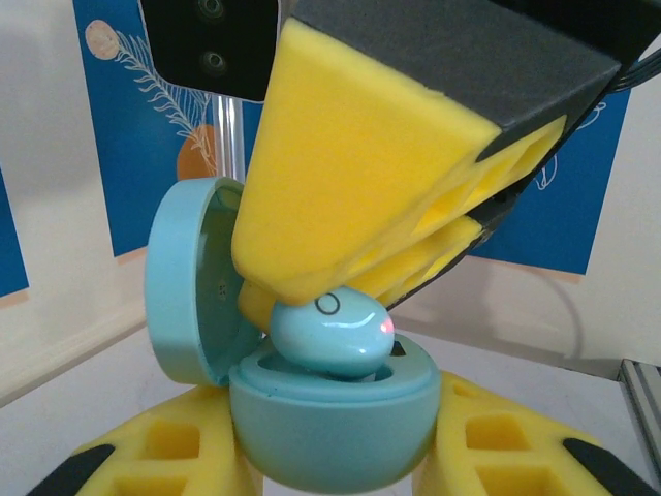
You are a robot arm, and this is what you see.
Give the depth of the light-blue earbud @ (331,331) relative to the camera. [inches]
That's 2.5 inches.
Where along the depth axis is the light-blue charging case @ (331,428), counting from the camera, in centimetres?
Estimated at 6.2 centimetres.
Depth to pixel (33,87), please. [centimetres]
About 48.9 centimetres from the camera.
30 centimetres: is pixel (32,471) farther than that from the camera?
yes
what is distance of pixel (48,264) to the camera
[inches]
21.2 inches, roughly.
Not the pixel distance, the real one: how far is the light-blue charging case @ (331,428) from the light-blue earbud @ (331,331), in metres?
That's roughly 0.015 metres.
